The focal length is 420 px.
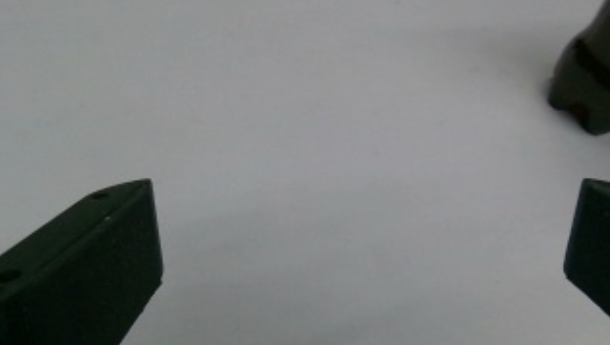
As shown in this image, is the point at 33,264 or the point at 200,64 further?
the point at 200,64

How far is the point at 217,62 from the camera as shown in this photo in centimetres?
22.1

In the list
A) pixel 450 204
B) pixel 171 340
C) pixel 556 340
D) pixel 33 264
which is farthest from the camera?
pixel 450 204

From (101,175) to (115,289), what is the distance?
10.8cm

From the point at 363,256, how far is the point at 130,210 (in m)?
0.107

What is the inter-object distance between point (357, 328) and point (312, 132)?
94 mm

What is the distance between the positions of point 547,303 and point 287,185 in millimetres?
122

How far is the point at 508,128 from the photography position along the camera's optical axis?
231 mm

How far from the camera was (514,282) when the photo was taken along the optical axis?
0.565 ft

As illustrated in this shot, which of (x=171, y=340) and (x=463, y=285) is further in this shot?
(x=463, y=285)

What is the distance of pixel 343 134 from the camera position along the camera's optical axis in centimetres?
20.6

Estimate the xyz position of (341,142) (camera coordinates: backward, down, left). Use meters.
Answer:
(-0.203, -0.014, -0.018)

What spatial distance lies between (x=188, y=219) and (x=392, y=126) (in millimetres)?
111

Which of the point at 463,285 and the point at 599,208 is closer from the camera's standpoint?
the point at 599,208

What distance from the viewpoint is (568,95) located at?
0.777 ft

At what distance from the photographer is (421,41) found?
267mm

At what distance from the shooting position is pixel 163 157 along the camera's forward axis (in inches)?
7.11

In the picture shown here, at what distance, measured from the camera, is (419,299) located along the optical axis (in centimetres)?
16.0

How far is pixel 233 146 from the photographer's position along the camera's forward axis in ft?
0.623

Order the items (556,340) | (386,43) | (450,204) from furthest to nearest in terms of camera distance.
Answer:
(386,43)
(450,204)
(556,340)

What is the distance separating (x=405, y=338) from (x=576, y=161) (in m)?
0.153

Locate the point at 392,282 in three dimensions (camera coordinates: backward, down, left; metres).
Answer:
(-0.163, 0.043, -0.035)

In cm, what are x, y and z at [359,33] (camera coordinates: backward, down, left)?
(-25.9, -8.4, -3.4)
